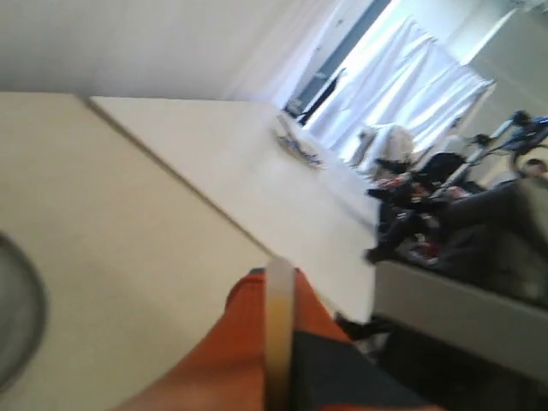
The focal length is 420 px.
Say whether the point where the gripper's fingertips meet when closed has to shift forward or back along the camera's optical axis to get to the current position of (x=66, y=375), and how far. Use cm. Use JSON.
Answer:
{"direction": "forward", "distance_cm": 27.8}

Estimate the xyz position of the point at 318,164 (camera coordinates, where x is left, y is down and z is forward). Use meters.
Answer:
(-0.203, -0.094, 1.859)

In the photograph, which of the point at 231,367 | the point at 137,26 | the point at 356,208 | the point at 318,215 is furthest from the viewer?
the point at 356,208

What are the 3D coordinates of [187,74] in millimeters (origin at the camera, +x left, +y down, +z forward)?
(266, -349, 1318)

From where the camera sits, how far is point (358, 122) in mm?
3635

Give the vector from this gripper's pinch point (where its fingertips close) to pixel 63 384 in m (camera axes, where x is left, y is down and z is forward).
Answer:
(0.193, 0.150, 0.269)

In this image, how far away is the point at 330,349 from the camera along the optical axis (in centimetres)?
7.7

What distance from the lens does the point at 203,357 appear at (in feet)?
0.24

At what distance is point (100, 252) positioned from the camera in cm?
55.9

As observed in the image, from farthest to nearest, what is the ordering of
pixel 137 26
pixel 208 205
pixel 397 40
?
1. pixel 397 40
2. pixel 137 26
3. pixel 208 205

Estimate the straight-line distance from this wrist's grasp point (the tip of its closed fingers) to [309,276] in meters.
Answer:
0.81

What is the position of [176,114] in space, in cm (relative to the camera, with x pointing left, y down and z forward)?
(27.1, -20.2, 118.5)

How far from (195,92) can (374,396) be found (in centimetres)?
143.9

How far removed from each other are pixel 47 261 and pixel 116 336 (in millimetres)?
120

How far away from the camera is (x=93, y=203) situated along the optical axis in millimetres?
633

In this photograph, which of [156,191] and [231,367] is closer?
[231,367]

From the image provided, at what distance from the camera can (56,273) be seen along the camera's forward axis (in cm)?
48.5

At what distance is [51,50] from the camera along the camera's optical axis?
85.5 cm

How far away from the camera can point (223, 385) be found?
0.06 m

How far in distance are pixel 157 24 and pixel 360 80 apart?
2.72 m

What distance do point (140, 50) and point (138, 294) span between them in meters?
0.73

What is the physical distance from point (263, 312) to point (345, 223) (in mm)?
1351

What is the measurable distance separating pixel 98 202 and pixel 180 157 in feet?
1.11

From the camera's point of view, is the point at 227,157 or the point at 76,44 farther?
the point at 227,157

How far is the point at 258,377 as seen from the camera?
6.7 centimetres

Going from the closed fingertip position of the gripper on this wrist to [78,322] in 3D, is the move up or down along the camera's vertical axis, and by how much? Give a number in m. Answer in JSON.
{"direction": "down", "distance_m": 0.113}

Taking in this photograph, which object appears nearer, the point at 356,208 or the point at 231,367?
the point at 231,367
